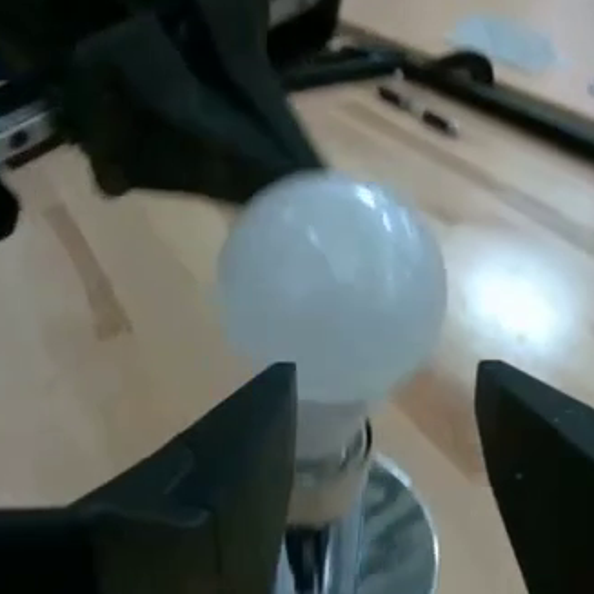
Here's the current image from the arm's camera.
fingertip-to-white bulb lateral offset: Left 15 millimeters.
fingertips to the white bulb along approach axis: 24 millimeters.
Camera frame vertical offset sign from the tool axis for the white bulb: Up.
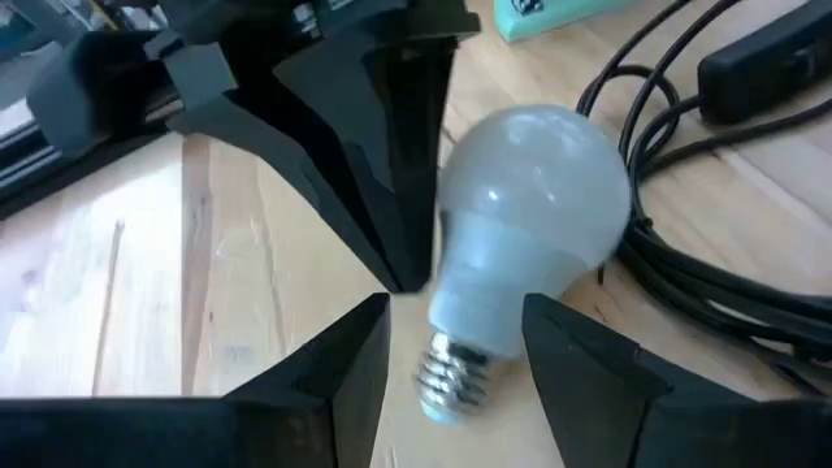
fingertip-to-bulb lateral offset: Right 20 millimeters.
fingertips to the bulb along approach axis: 13 millimeters.
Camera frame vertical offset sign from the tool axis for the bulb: Up.
